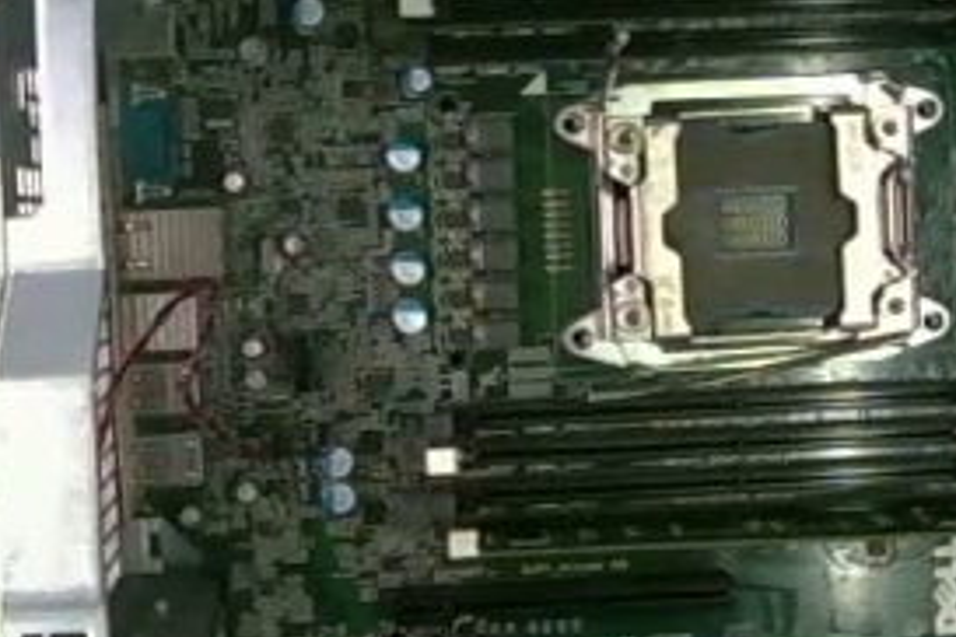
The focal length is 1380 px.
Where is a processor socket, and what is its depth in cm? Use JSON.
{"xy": [754, 201], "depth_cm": 35.9}
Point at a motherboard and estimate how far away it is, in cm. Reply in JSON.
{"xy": [723, 288], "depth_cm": 35.9}
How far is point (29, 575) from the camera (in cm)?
21.0
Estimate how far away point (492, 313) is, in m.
0.359
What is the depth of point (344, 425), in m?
0.360
